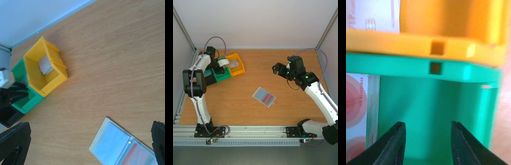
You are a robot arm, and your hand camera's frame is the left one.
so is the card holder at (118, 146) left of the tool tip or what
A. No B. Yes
A
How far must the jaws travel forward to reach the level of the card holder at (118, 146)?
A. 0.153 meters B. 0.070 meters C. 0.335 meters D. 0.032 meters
A
